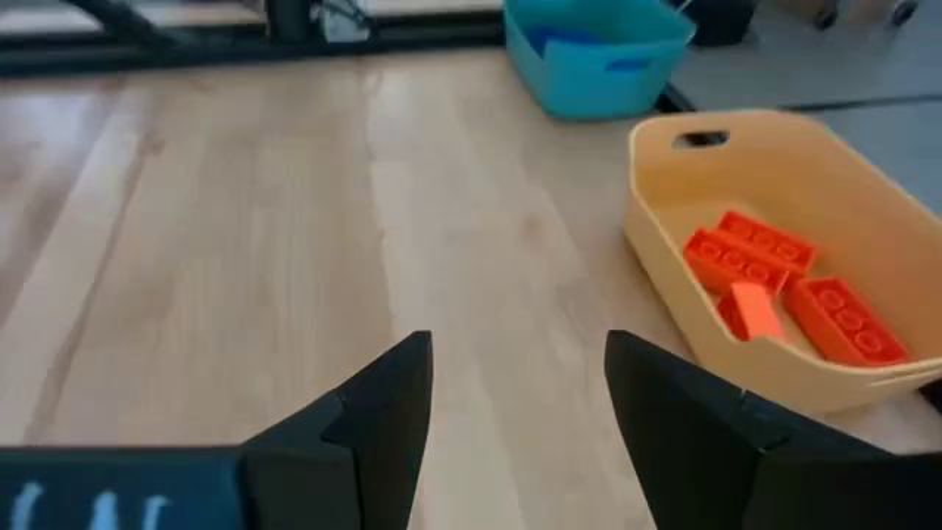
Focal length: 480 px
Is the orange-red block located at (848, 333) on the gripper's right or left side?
right

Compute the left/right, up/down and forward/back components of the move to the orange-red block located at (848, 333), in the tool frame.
right 0.210 m; down 0.079 m; forward 0.150 m

